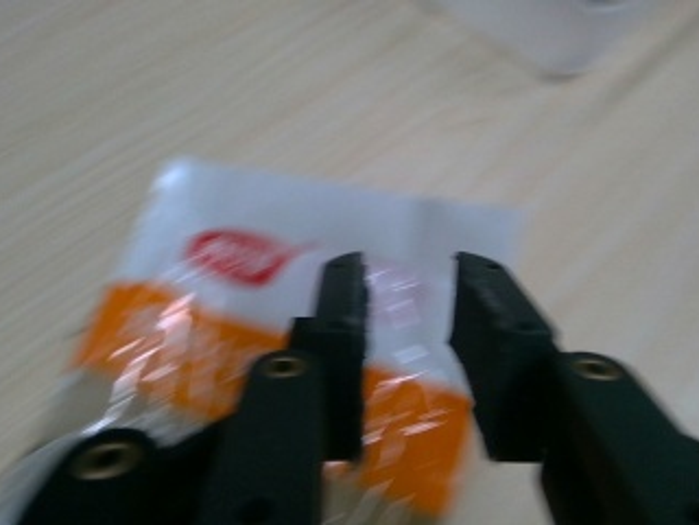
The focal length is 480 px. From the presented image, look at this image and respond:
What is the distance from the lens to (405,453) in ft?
0.592

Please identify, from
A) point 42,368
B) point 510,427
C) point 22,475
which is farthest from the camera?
point 42,368

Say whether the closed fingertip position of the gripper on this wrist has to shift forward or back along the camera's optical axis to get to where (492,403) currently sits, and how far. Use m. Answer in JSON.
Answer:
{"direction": "back", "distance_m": 0.035}

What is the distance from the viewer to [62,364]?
0.208 metres

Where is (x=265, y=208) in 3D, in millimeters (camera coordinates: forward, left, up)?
(237, 41, 26)

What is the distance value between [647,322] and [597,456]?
7.19 inches

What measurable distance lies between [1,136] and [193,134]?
108 millimetres

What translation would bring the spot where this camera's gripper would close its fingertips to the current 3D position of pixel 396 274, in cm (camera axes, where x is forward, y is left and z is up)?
(10.7, -0.8, 0.2)

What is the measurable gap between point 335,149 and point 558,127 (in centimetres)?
12.5

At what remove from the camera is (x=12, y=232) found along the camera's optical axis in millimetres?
241

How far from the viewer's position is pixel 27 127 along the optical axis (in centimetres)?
27.4

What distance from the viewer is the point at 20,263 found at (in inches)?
9.16

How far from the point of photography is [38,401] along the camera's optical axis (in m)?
0.201

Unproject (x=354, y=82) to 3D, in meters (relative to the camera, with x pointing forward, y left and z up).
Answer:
(0.281, -0.004, 0.107)

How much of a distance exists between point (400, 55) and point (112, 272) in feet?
0.671

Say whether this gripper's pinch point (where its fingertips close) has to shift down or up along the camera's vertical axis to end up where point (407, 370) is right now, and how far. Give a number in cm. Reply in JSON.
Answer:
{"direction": "down", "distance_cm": 3.7}

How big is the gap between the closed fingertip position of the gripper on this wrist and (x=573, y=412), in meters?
0.055

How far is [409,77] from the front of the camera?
0.922 ft

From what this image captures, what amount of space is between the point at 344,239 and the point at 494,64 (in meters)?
0.152

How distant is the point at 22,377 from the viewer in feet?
0.676

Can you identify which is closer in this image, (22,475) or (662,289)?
(22,475)

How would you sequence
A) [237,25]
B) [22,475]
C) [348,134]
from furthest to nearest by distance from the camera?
1. [237,25]
2. [348,134]
3. [22,475]

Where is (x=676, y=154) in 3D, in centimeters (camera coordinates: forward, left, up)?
(24.7, -17.7, 5.9)

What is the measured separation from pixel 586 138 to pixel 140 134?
24.7cm

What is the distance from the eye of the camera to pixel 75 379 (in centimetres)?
20.5

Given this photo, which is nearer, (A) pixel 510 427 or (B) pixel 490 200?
(A) pixel 510 427

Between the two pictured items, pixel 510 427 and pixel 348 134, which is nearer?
pixel 510 427
